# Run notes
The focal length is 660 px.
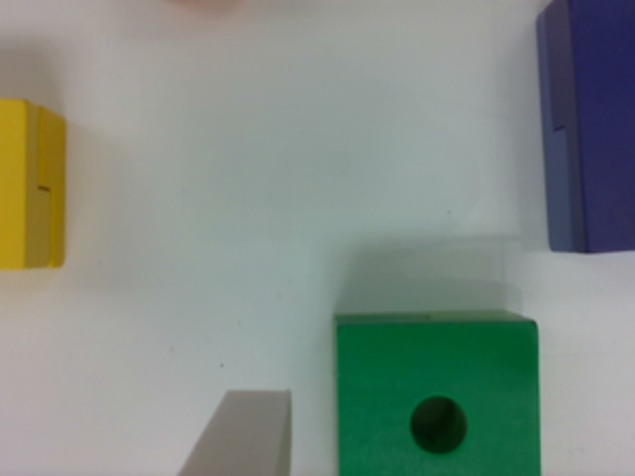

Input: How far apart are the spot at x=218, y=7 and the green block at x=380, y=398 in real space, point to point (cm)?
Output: 13.4 centimeters
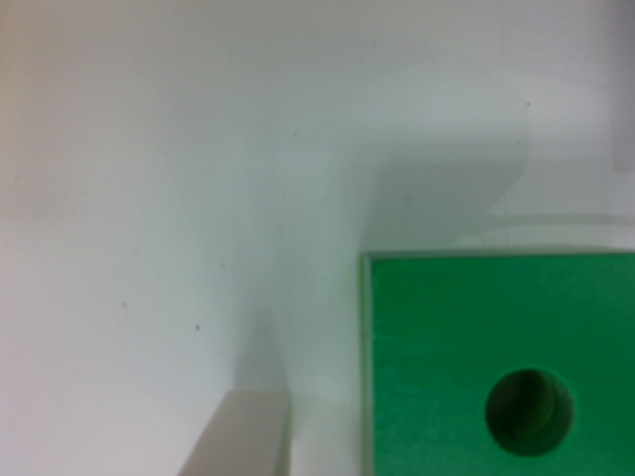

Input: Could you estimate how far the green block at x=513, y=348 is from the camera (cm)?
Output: 12.1 centimeters
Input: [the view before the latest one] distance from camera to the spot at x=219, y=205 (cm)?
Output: 21.6 centimeters
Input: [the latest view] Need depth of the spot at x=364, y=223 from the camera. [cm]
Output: 14.9 centimeters
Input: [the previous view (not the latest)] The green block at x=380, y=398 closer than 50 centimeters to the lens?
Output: yep
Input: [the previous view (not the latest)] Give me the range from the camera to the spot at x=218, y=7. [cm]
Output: 21.6 centimeters
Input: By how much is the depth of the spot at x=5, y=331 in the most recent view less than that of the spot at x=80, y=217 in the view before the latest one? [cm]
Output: 6.6 centimeters
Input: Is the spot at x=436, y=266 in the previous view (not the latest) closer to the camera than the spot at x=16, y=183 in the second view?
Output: nope
